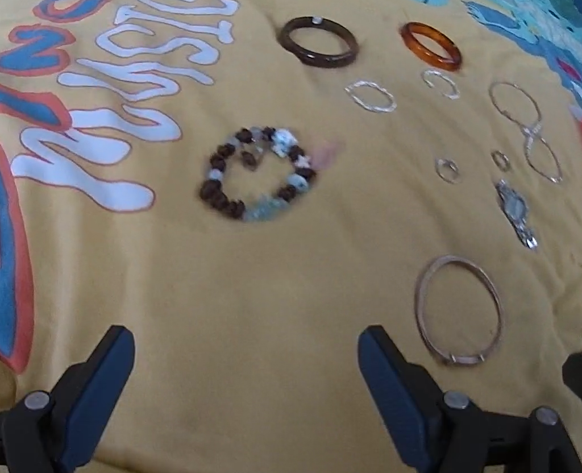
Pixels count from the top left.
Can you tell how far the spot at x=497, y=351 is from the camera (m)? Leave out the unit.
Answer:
0.186
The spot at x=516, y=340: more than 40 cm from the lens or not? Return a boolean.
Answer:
false
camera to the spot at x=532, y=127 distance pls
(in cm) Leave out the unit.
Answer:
30.6
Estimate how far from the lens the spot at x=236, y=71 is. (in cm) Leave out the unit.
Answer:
24.5
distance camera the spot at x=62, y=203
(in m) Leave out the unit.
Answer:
0.163
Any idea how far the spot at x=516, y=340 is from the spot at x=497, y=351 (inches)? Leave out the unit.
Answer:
0.8
